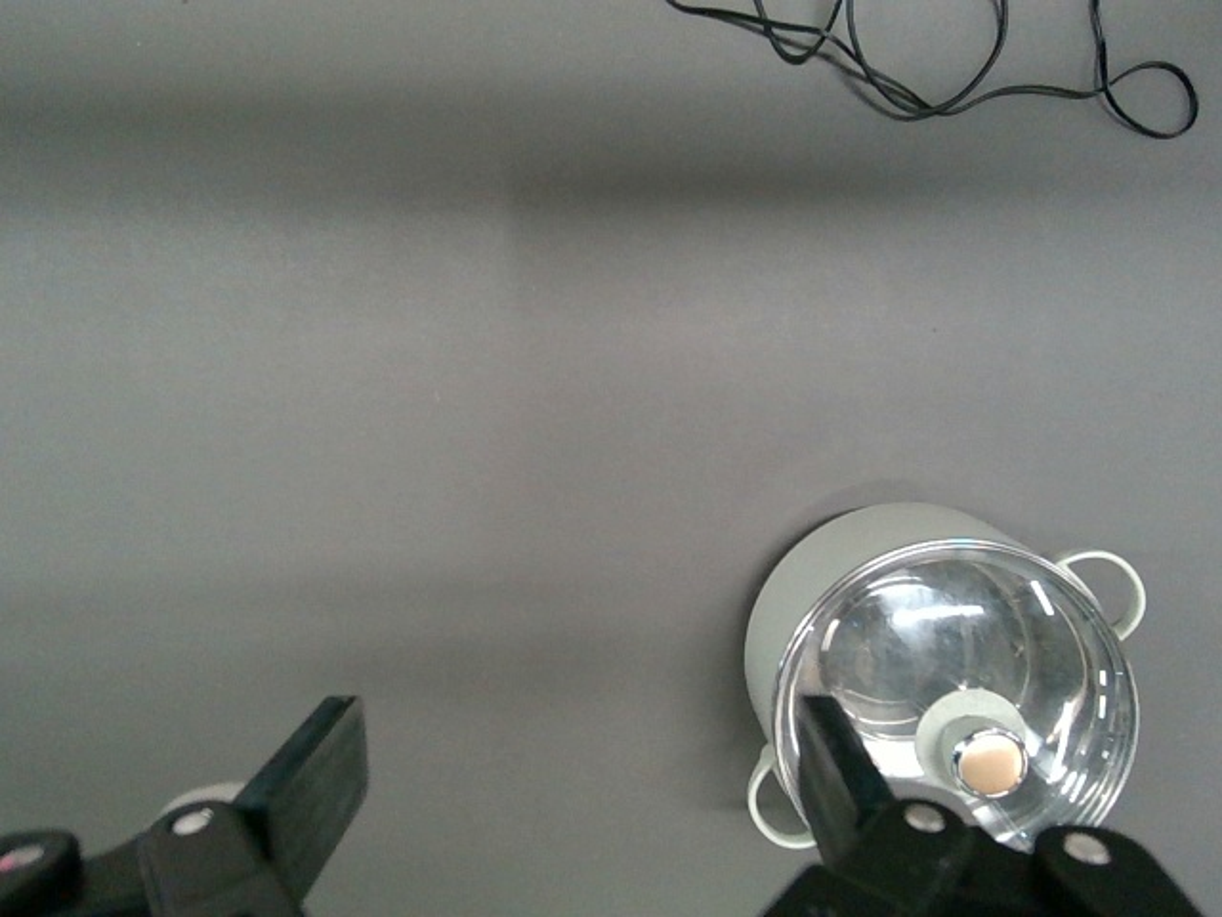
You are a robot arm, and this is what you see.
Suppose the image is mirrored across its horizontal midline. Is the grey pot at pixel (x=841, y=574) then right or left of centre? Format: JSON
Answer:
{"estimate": "right"}
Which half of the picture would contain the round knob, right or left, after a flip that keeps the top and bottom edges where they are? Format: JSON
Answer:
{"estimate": "left"}
